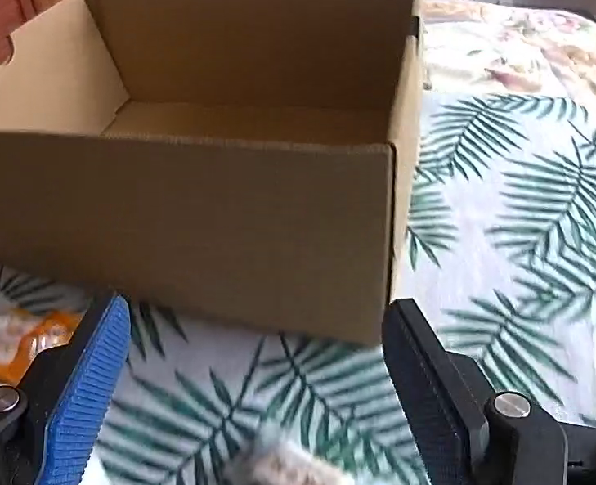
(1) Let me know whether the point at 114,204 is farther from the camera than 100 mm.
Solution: Yes.
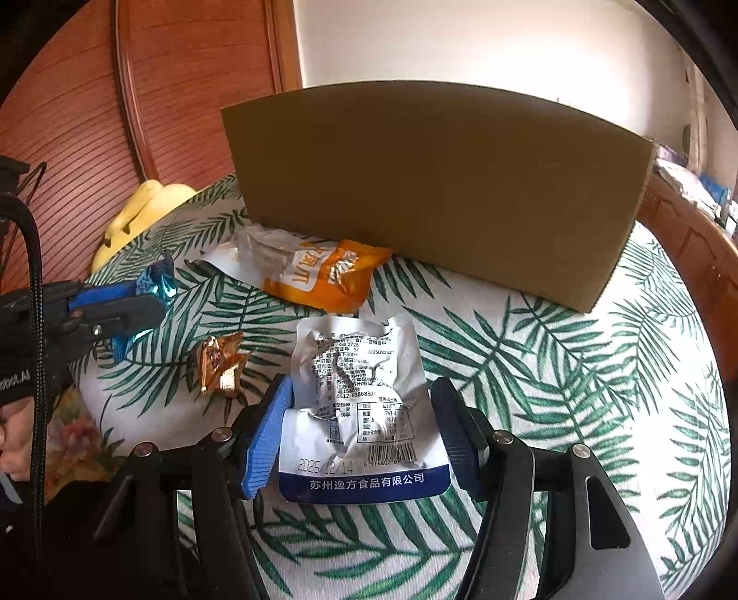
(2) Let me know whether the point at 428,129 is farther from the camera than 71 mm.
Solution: Yes.
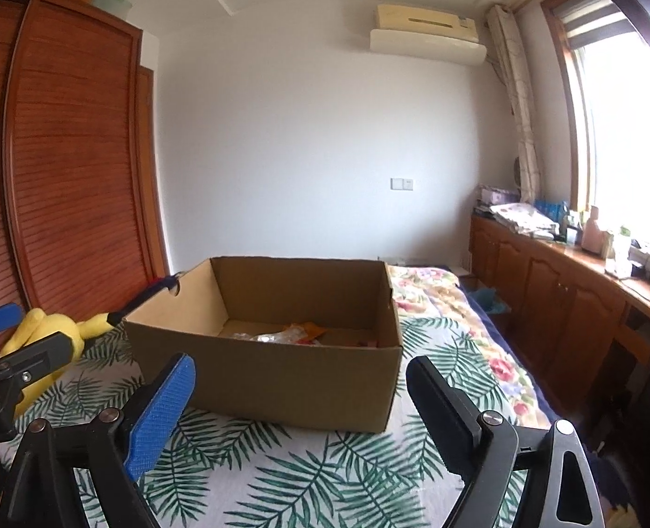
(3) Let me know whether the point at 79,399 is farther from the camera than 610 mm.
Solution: No.
